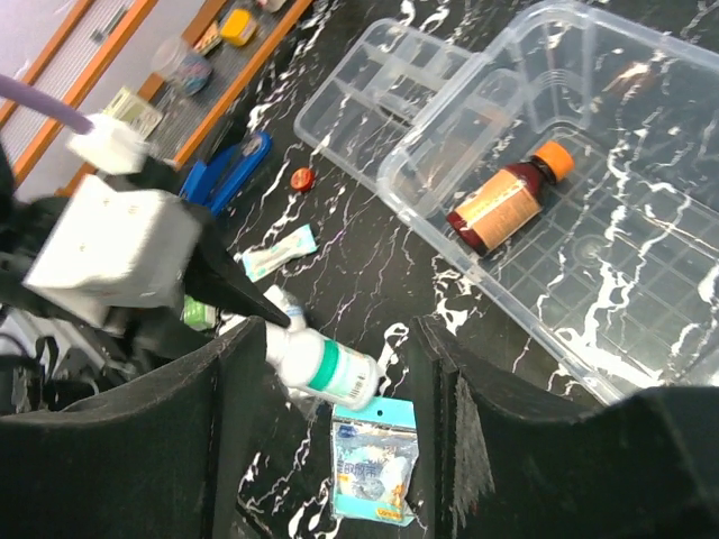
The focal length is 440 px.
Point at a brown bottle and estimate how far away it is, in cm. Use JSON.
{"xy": [508, 201], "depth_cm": 32.7}
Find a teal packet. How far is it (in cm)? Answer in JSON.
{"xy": [375, 449], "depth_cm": 34.5}
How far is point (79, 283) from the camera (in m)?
0.156
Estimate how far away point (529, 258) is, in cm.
35.0
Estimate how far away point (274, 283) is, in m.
0.461
